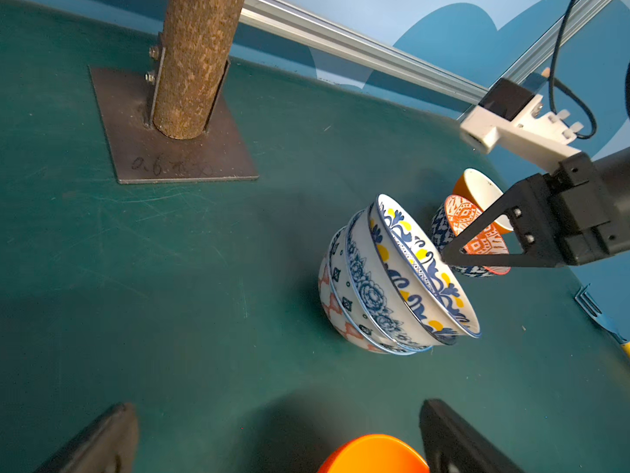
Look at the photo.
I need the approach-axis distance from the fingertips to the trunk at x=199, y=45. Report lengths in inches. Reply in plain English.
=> The trunk at x=199, y=45 lies ahead of the gripper tips, along the gripper axis, by 7.9 in.
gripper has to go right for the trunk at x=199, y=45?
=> no
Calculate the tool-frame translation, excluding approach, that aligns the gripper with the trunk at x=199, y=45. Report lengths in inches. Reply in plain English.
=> In the gripper's frame, pointing the fingers straight at the trunk at x=199, y=45 calls for a shift of 2.4 in left and 4.2 in up.
